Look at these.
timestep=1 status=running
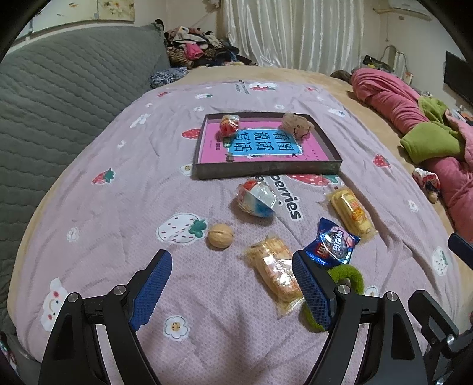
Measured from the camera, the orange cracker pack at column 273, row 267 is 7.8 inches away.
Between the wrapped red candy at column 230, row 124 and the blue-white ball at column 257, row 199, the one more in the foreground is the blue-white ball.
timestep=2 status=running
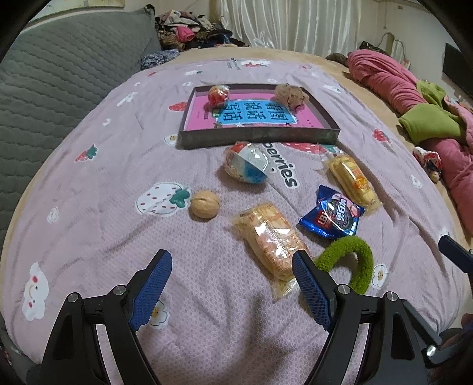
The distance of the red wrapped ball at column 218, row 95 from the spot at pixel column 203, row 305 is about 15.2 inches.
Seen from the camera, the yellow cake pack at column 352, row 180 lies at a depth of 8.4 inches.
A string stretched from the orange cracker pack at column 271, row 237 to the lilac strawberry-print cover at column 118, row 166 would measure 11.0 inches.
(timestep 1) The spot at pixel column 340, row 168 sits 13.6 inches from the camera.
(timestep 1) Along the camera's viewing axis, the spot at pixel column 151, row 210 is 11.4 inches out.
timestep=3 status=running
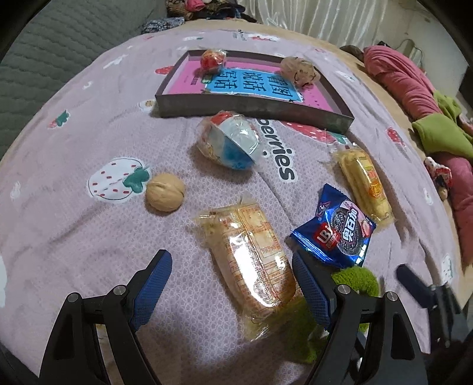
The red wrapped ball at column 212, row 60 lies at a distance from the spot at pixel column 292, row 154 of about 9.1 inches.
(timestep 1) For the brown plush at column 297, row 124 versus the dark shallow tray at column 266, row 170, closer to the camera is the dark shallow tray.
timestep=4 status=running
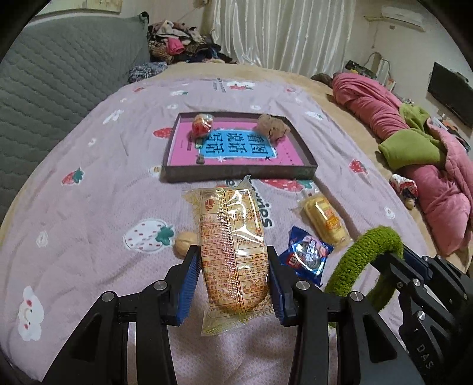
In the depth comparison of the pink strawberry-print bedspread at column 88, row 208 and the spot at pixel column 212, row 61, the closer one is the pink strawberry-print bedspread at column 88, row 208.
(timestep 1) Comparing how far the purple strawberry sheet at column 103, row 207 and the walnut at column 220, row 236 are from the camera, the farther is the purple strawberry sheet.
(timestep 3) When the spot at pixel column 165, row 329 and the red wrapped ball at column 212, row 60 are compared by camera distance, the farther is the red wrapped ball at column 212, row 60.
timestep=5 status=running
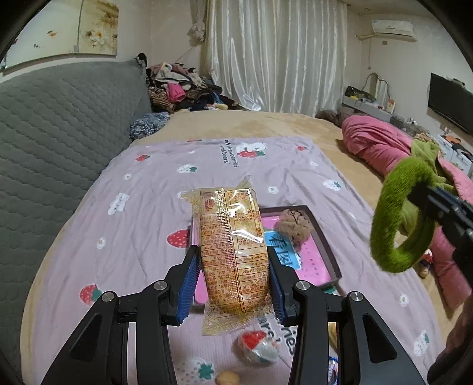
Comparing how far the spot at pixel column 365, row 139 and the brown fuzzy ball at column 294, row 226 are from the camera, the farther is the spot at pixel column 365, row 139.
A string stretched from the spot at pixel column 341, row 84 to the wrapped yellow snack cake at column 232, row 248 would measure 134.5 inches.
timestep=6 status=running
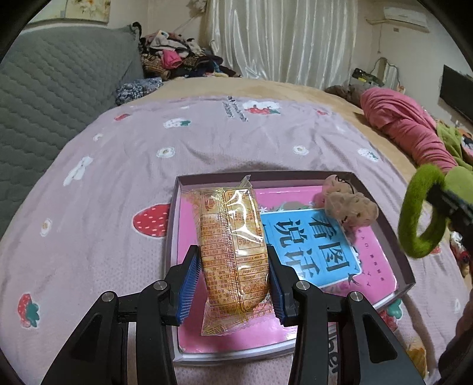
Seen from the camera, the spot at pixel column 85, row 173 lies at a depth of 11.0 inches.
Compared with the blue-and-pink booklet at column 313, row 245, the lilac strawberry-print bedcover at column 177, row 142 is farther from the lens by 5.5 inches.
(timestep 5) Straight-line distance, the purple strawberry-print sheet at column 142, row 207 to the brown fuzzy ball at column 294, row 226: 16.3 inches.
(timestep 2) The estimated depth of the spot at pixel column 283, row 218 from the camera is 7.2 inches.
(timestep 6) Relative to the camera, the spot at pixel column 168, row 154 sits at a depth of 12.8 inches.
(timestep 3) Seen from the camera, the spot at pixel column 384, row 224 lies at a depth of 6.3 inches.
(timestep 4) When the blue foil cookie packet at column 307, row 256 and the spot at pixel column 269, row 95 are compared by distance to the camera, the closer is the blue foil cookie packet at column 307, row 256.
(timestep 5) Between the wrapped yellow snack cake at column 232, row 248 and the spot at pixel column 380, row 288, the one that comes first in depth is the wrapped yellow snack cake at column 232, row 248.
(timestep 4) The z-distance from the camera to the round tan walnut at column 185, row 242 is 8.9 inches.
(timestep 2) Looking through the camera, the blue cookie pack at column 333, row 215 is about 7.2 inches away.
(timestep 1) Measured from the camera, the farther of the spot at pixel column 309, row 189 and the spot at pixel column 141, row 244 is the spot at pixel column 309, row 189.
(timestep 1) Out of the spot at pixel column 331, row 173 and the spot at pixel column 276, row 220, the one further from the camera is the spot at pixel column 331, row 173.
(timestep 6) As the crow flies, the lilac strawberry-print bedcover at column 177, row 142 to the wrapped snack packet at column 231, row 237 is 12.2 inches.
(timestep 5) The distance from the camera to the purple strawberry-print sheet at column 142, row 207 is 19.1 inches.
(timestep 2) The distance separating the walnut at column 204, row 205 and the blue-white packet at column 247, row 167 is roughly 2.7 inches.
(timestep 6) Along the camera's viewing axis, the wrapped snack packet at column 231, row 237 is 4.2 inches out.
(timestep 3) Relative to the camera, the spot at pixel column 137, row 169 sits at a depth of 6.7 inches.
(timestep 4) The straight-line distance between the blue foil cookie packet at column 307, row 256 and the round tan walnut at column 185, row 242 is 6.3 inches.
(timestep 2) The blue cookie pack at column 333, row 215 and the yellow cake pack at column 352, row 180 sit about 3.0 inches from each other.
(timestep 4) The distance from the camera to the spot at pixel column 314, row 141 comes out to 18.3 inches.
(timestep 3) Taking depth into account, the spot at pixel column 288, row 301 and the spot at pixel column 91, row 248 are 6.6 inches apart.
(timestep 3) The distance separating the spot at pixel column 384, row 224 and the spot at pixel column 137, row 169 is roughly 11.2 inches.
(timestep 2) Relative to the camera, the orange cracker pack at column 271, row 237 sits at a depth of 6.7 inches.
